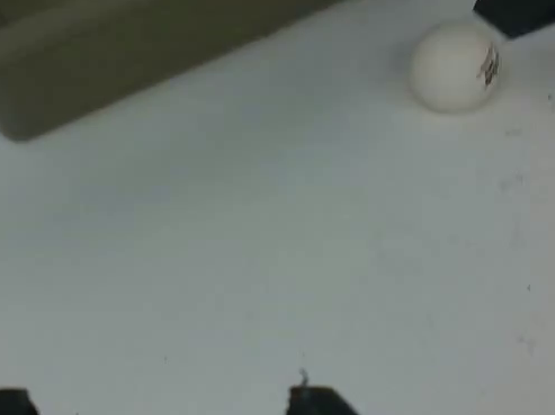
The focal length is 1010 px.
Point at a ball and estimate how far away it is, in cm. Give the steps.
Position in the image: (456, 52)
Edge pixels: (454, 23), (454, 113)
Apparent size = 113 − 23 = 90 px
Real size ≈ 4.1 cm
Distance from the camera = focal length × real size / apparent size = 1010 × 4.1 / 90 = 46.0 cm
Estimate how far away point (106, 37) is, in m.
0.430
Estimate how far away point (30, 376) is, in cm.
40.6
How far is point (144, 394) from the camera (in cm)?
39.9
